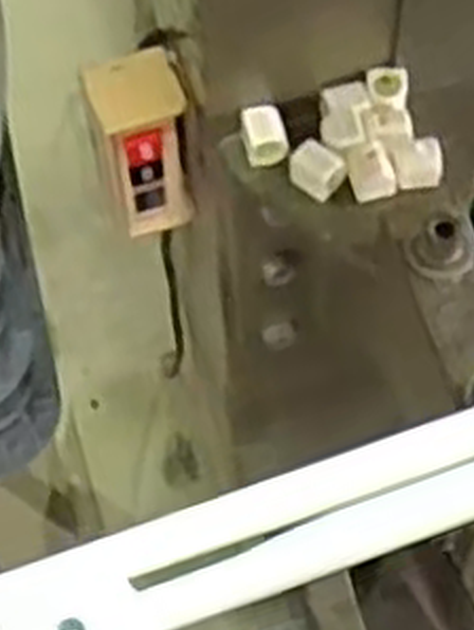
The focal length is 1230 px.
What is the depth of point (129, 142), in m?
0.685
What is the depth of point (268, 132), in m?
0.614
